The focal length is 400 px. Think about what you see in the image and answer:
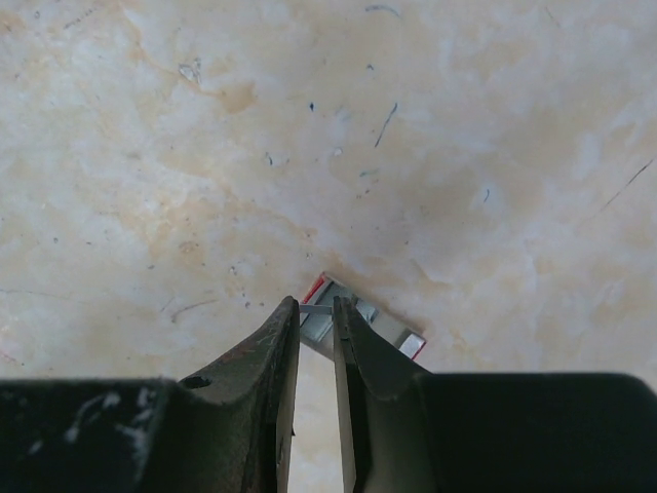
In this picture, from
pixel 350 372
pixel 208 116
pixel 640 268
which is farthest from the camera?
pixel 640 268

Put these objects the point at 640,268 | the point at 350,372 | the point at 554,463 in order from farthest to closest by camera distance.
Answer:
the point at 640,268 > the point at 350,372 > the point at 554,463

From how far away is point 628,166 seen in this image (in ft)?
0.709

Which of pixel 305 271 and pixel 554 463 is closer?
pixel 554 463

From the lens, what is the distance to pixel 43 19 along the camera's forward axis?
19.0 centimetres

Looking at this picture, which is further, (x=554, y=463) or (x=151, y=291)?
(x=151, y=291)

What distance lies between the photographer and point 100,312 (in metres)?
0.215

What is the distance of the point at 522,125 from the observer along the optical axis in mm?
210

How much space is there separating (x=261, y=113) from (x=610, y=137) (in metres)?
0.185

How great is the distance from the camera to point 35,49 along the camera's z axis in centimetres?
19.2

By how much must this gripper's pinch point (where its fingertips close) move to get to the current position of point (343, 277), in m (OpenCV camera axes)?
(0.012, -0.005, 0.069)

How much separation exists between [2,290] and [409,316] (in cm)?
21.8

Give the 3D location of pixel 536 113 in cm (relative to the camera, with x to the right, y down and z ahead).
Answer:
(10.9, -7.2, 20.9)

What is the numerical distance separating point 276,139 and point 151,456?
189mm

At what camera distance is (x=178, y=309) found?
0.711 feet

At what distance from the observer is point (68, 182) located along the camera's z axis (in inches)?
8.00

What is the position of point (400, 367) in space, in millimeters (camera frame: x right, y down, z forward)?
(15, 24, 83)

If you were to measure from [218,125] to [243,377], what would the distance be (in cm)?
15.8

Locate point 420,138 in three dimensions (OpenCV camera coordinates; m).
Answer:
(0.048, -0.058, 0.208)

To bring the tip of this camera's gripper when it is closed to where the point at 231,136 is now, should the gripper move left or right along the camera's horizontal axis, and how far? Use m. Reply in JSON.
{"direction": "left", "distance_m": 0.045}

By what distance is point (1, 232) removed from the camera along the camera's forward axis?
20.6 centimetres

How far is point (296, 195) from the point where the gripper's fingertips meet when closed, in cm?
7.9

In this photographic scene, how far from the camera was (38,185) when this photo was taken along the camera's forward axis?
0.203 meters

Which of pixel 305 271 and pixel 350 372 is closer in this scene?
pixel 350 372

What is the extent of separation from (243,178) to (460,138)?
0.115 metres

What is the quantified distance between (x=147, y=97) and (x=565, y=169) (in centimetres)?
22.1

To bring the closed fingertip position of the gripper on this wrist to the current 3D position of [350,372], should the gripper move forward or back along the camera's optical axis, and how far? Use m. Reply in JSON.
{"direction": "back", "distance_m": 0.063}
